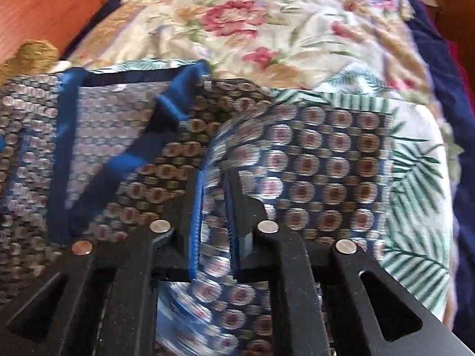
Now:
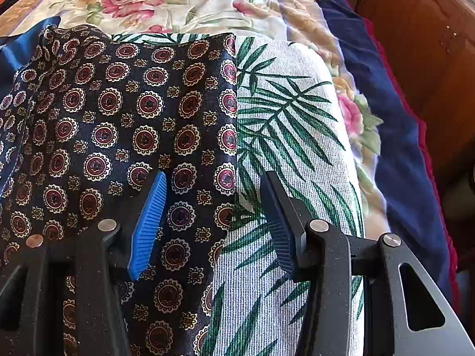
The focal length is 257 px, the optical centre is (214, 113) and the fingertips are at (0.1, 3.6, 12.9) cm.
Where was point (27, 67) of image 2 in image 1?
[193, 117]
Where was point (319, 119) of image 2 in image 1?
[433, 178]
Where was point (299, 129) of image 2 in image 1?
[421, 186]
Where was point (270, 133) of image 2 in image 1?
[402, 189]
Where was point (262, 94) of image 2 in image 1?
[397, 156]
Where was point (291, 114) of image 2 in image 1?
[416, 173]
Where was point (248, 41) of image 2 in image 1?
[383, 104]
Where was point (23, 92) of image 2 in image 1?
[196, 143]
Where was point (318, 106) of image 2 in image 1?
[433, 167]
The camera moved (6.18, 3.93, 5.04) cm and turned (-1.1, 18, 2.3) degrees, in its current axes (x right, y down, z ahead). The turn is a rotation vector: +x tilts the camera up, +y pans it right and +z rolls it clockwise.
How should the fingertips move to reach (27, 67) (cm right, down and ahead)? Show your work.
In image 1: (193, 117)
Lens distortion: too large to triangulate
Depth by eye ≈ 16.3 cm
Right of the camera ≈ -15.0 cm
Down from the camera ≈ -3.7 cm
From the fingertips = (right, down, depth) - fingertips = (-15.0, -3.7, 16.3) - (0.1, 3.6, 12.9) = (-15.1, -7.3, 3.4) cm
Between the fingers? no
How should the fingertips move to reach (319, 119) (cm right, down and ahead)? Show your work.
In image 1: (433, 178)
Lens distortion: too large to triangulate
Depth by eye ≈ 14.4 cm
Right of the camera ≈ 6.2 cm
Down from the camera ≈ 0.4 cm
From the fingertips = (right, down, depth) - fingertips = (6.2, 0.4, 14.4) - (0.1, 3.6, 12.9) = (6.1, -3.2, 1.5) cm
Between the fingers? no
